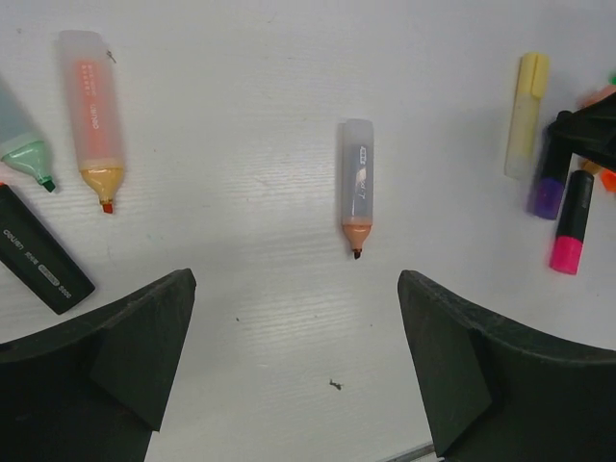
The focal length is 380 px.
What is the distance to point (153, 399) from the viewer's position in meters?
0.113

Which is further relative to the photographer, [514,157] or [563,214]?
[563,214]

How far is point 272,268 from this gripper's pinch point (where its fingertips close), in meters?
0.116

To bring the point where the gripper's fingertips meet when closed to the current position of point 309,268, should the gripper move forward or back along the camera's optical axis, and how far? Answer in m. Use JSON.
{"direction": "forward", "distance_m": 0.124}

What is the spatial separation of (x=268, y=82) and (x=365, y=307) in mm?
180

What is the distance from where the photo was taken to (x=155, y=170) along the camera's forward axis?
23.4 centimetres

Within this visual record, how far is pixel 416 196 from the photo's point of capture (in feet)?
1.013

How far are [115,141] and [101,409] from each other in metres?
0.177

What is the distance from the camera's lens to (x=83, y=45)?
212 mm

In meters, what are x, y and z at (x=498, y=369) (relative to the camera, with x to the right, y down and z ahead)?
(0.037, 0.026, 0.074)

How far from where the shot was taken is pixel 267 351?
26.3cm

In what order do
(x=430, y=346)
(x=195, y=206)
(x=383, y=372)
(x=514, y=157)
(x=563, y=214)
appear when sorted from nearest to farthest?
1. (x=430, y=346)
2. (x=195, y=206)
3. (x=383, y=372)
4. (x=514, y=157)
5. (x=563, y=214)

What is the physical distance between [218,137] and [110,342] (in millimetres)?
184

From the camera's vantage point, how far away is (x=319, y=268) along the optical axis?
0.277 metres

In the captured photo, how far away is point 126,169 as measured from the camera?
228 mm

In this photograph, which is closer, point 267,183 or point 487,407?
point 487,407

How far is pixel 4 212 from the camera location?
7.63 inches

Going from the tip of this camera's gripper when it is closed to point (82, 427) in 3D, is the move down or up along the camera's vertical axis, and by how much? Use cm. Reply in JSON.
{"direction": "down", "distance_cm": 2.4}

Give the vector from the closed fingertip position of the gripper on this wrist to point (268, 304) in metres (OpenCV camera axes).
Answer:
(-0.024, 0.031, 0.113)

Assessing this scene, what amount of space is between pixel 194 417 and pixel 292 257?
0.405 feet

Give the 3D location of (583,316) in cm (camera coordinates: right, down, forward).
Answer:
(28.6, 8.4, 39.0)

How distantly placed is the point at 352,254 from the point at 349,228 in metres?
0.023

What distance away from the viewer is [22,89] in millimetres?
208

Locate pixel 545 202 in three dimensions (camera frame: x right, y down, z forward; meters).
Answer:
(0.214, -0.031, 0.340)

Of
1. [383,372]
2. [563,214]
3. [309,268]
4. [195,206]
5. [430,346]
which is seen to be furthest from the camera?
[563,214]

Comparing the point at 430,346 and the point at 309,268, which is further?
the point at 309,268

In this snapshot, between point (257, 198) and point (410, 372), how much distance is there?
0.188 meters
